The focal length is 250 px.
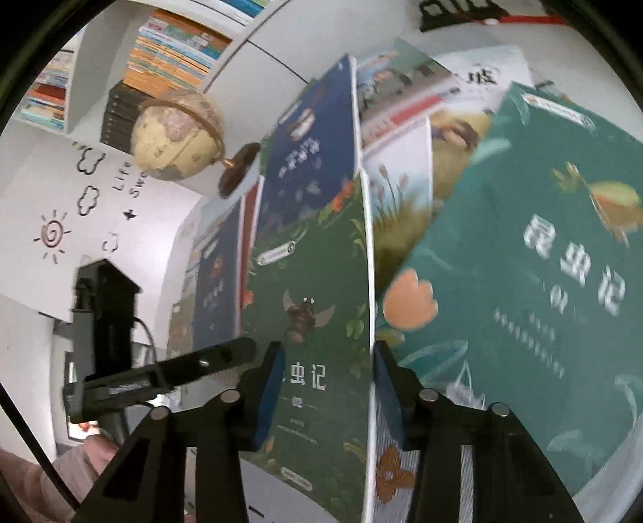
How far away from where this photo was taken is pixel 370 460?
0.363 feet

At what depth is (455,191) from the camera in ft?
0.409

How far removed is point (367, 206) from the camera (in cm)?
15.4

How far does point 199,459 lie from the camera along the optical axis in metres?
0.048

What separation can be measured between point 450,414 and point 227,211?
1.532 feet

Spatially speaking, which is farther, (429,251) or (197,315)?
(197,315)

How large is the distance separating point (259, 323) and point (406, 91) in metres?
0.251

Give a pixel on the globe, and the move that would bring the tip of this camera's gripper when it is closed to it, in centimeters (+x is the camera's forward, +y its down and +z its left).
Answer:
(177, 135), offset (16.9, -28.2, 24.2)

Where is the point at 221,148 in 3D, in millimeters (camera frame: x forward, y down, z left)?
(386, -256, 193)

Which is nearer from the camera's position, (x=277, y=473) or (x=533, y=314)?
(x=533, y=314)

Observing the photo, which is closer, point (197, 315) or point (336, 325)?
point (336, 325)

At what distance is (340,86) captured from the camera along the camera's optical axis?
20.3cm

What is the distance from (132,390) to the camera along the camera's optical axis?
108mm

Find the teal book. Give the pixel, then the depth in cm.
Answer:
(523, 290), 9.1 cm

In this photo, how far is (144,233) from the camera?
143.0 cm

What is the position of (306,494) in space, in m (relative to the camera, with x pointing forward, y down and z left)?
(0.134, 0.154, 0.014)

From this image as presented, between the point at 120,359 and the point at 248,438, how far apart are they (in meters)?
0.171

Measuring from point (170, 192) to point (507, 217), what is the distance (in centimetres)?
212.4

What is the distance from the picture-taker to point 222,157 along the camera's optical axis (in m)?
0.421
